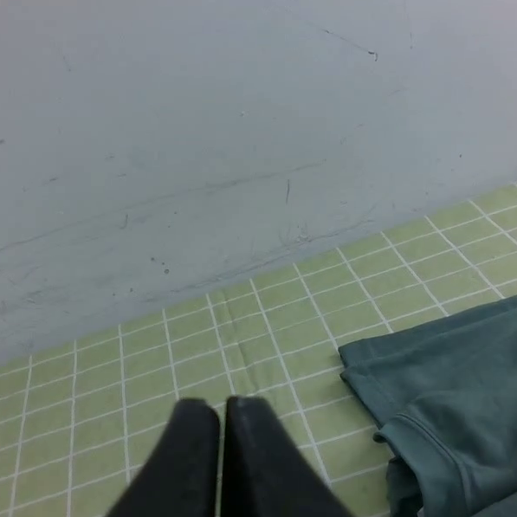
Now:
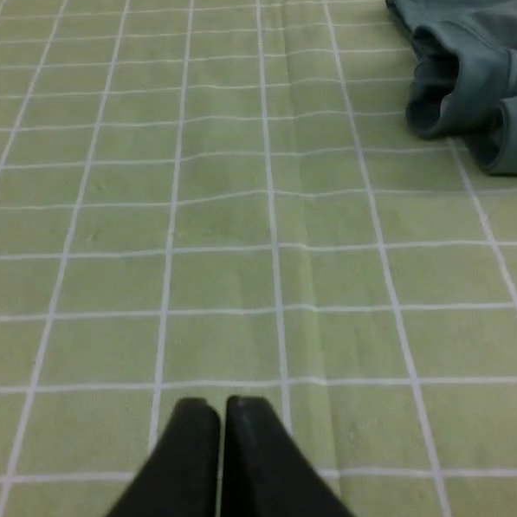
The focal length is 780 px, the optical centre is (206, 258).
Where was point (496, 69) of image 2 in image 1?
[451, 487]
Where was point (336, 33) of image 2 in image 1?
[308, 420]
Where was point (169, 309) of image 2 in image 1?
out of view
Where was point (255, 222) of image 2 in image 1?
out of view
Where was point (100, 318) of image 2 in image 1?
out of view
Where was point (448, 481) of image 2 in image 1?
out of view
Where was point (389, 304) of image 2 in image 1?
out of view
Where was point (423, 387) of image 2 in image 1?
out of view
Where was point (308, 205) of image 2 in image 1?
out of view
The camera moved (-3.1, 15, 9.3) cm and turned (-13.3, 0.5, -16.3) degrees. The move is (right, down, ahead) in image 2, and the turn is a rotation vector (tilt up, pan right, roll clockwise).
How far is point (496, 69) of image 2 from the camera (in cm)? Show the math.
Match in image 1: (451, 487)
Lens distortion: small
With the camera's turn undone = (451, 487) rotated by (13.3, -0.5, 16.3) degrees = (387, 356)
Shift in y = 356 - 69 = 287 px
Pixels from centre = 356 - 258 = 98 px
Depth = (focal length · move down - pixels from centre · move ahead) / shift = (780 · 15 - 98 · 9.3) / 287 = (11700 - 911.4) / 287 = 10788.6 / 287 = 37.6 cm
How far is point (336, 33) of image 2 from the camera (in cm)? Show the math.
Match in image 1: (308, 420)
Lens distortion: small
With the camera's turn undone = (308, 420) rotated by (13.3, -0.5, 16.3) degrees = (276, 259)
Shift in y = 259 - 33 = 226 px
Pixels from centre = 259 - 258 = 1 px
Depth = (focal length · move down - pixels from centre · move ahead) / shift = (780 · 15 - 1 · 9.3) / 226 = (11700 - 9.3) / 226 = 11690.7 / 226 = 51.7 cm
